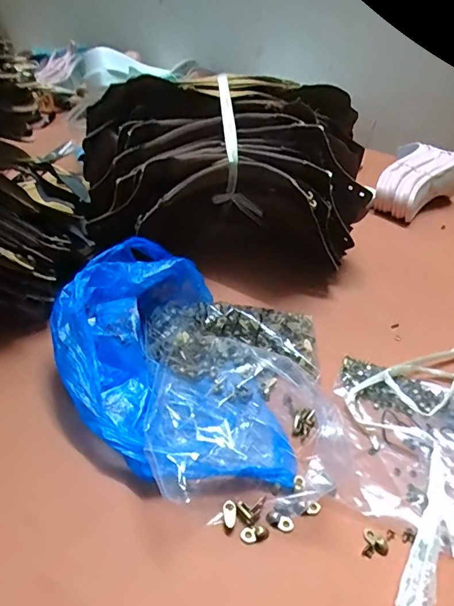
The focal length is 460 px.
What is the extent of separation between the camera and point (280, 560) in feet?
0.953

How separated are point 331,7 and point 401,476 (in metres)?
1.433

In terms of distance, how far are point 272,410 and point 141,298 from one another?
0.168m

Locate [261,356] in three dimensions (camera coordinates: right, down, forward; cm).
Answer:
(3.2, 5.0, 42.2)

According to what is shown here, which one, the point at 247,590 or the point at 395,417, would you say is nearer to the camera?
the point at 247,590

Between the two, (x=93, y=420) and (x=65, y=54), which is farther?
(x=65, y=54)

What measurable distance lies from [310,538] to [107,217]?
0.369 meters

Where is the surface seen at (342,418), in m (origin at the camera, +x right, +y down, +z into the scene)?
(0.096, 0.096, 0.380)

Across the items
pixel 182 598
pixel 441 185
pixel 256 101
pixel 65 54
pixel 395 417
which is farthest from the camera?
pixel 65 54

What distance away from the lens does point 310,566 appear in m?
0.290

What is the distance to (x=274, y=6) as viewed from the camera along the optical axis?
49.93 inches

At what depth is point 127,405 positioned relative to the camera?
352 millimetres

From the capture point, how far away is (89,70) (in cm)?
93.1

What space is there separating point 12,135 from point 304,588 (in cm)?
40.0

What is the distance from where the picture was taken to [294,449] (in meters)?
0.354

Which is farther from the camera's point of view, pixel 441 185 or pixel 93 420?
pixel 441 185

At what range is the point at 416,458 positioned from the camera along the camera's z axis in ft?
1.175

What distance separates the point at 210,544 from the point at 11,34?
46.67 inches

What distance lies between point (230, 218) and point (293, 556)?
379mm

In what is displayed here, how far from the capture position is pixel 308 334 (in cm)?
46.0

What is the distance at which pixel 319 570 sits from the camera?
28.8 centimetres

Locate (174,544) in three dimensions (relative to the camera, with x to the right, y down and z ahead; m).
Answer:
(-0.034, 0.156, 0.296)

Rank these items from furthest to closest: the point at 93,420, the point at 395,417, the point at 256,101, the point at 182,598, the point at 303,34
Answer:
the point at 303,34, the point at 256,101, the point at 395,417, the point at 93,420, the point at 182,598
